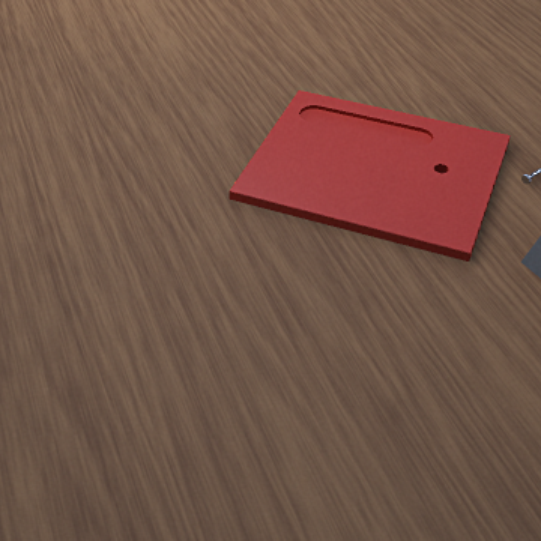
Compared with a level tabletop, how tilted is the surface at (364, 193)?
roughly 0 degrees

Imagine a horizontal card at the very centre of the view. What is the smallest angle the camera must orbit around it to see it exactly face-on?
roughly 45 degrees

